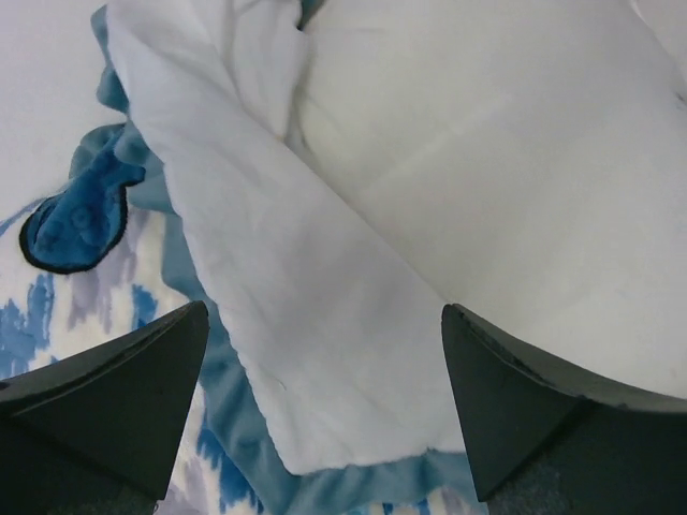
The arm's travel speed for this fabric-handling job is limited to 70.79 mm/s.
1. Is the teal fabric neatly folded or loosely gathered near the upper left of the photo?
The teal fabric is loosely gathered there.
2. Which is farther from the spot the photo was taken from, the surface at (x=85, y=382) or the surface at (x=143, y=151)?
the surface at (x=143, y=151)
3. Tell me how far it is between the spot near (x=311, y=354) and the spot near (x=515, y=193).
6.1 inches
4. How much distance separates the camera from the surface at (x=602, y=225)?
9.9 inches
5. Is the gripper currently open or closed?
The gripper is open.
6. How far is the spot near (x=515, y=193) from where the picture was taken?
9.9 inches
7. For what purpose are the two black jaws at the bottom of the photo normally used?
Grasping and holding objects
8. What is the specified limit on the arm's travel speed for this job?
The arm's travel speed is limited to 70.79 mm/s.
